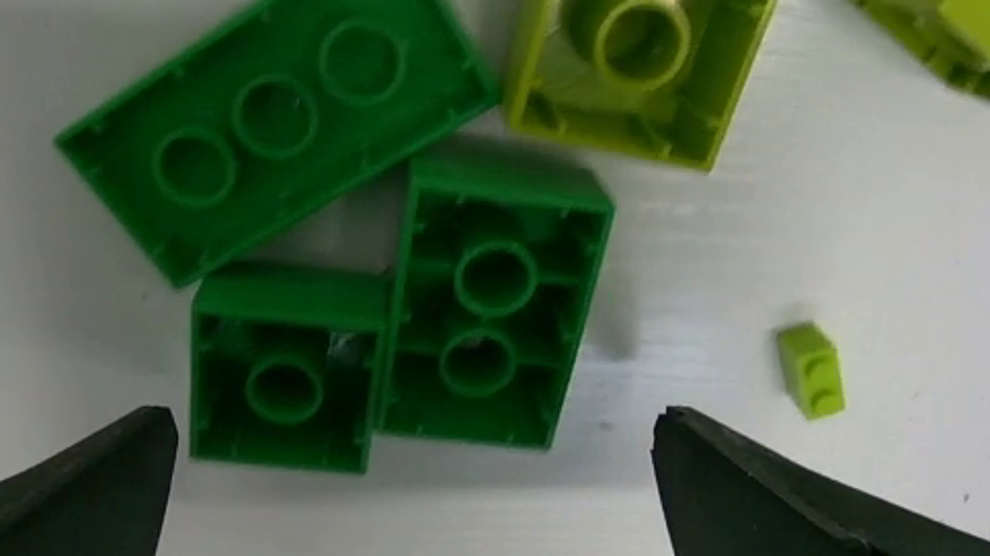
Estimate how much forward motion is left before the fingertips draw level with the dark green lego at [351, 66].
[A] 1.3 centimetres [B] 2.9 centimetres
B
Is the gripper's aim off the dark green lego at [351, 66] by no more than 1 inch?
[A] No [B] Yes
A
